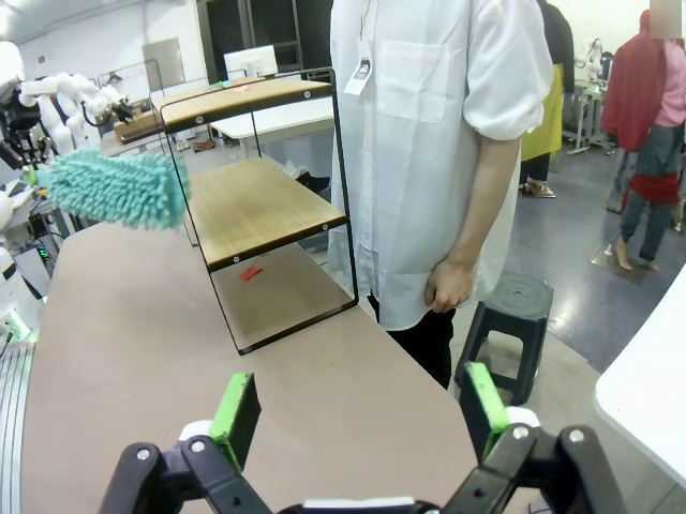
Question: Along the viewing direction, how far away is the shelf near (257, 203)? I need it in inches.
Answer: around 23.7 in

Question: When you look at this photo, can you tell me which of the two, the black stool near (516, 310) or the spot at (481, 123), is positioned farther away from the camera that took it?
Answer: the black stool near (516, 310)

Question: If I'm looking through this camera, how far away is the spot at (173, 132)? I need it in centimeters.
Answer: around 36.8 cm

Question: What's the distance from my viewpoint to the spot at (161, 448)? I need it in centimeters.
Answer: around 41.4 cm

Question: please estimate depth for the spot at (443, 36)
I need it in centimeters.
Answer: around 50.7 cm

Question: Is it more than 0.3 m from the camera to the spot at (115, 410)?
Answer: yes

